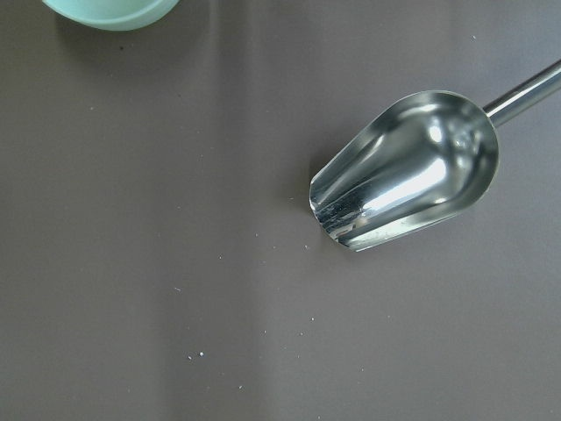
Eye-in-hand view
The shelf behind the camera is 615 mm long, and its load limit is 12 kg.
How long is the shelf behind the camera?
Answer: 615 mm
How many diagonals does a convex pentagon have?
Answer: A convex pentagon has five diagonals.
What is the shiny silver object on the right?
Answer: It is a metal scoop.
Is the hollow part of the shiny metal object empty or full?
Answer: Empty
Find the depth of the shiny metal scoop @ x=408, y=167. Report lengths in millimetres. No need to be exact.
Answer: 315 mm.
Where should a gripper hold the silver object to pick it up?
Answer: By its thin handle
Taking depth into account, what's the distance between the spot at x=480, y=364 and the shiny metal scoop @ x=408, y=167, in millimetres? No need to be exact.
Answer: 182 mm.
